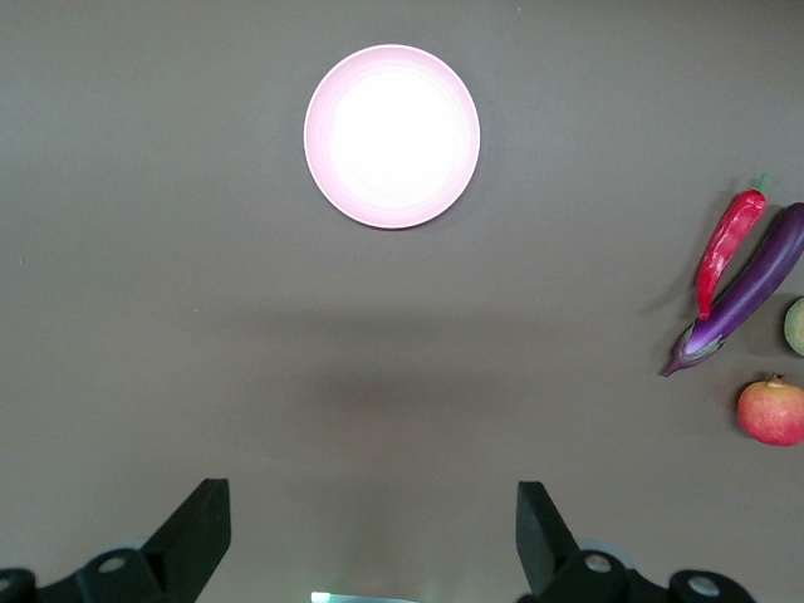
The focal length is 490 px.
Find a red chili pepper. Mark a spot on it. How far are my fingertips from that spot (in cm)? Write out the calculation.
Where the fingertips would meet: pixel (375, 491), depth ≈ 16.4 cm
Red chili pepper: pixel (749, 204), depth ≈ 55.4 cm
Ahead = object depth - fingertip depth = 55.4 - 16.4 = 39.0 cm
Right of the fingertips ≈ 40.5 cm
Down from the fingertips ≈ -18.1 cm
Distance = √(ahead² + right² + down²) = √(39.0² + 40.5² + (-18.1)²) = 59.1 cm
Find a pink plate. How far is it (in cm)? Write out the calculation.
Pixel: (392, 128)
Edges: (391, 45), (391, 228)
Span in the image = 228 - 45 = 183 px
Real span ≈ 19.8 cm
Distance from the camera = focal length · real span / span in the image = 490 · 19.8 / 183 = 53.0 cm
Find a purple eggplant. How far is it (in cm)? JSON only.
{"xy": [776, 254], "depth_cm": 55.6}
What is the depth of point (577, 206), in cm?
57.8
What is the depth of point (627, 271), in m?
0.59
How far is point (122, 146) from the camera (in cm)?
57.1
